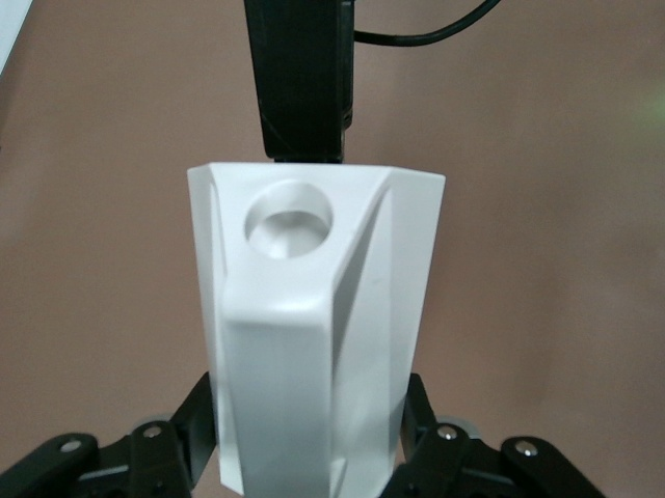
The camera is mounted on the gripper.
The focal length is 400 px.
* **farther one between the spot at pixel 89,111 and the spot at pixel 203,249:** the spot at pixel 89,111
* **the spot at pixel 565,230 distance from lens:** 0.570 meters
* **the spot at pixel 427,74 depth from viewpoint:** 0.583 meters
* **Euclidean distance the spot at pixel 89,111 to the spot at pixel 427,74:** 0.481 meters
* **the spot at pixel 356,467 z-depth:** 0.129 meters
